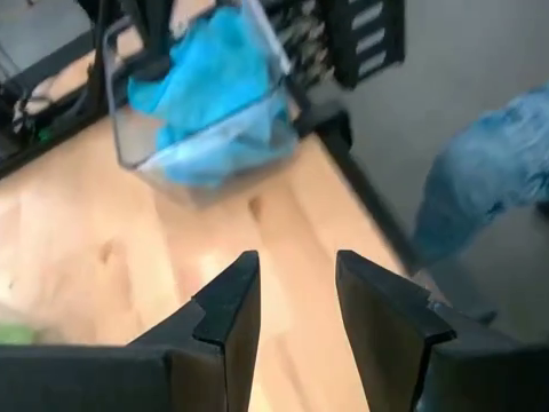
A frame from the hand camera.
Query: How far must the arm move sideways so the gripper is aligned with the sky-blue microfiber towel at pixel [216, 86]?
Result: left by 5.1 centimeters
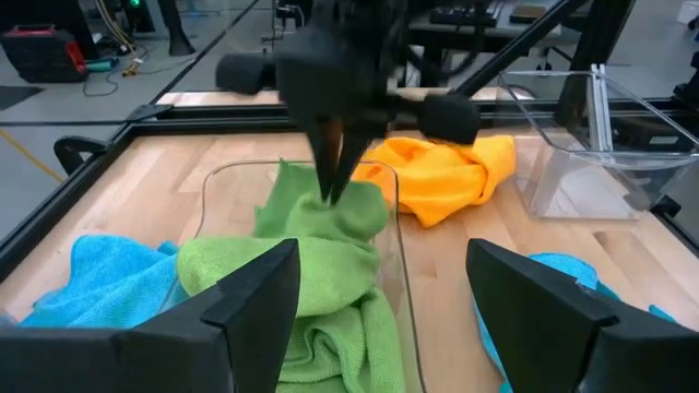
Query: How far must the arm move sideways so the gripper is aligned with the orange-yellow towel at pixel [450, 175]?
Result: right by 10.8 centimeters
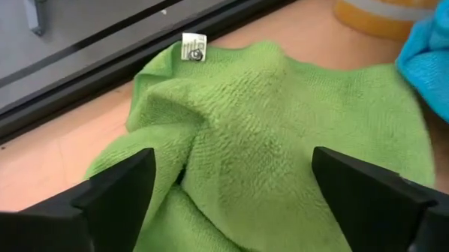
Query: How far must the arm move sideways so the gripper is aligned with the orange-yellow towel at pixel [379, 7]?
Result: right by 11.3 centimeters
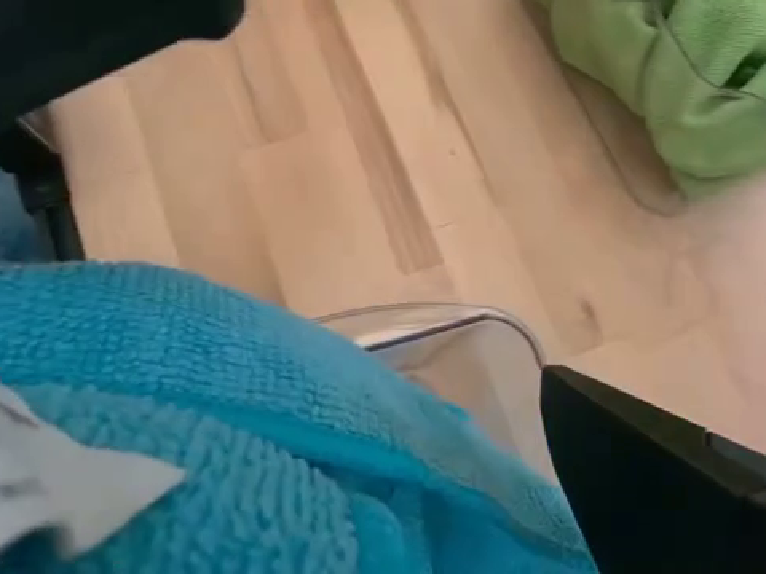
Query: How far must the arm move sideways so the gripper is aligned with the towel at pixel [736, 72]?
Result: right by 19.8 centimeters
